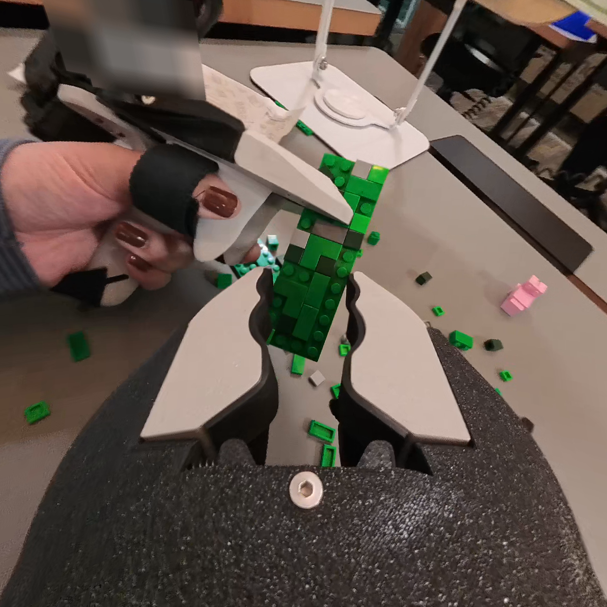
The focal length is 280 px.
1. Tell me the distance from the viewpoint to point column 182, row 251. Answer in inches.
The depth is 6.0 in.
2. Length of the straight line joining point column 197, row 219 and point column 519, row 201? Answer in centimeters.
The distance is about 44.6 cm.
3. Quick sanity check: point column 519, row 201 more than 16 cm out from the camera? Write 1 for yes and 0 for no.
1
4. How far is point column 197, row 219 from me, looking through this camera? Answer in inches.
Depth: 4.8 in.
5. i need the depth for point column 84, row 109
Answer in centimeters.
12.3 cm or so.
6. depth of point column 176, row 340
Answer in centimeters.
It's roughly 8.7 cm from the lens.
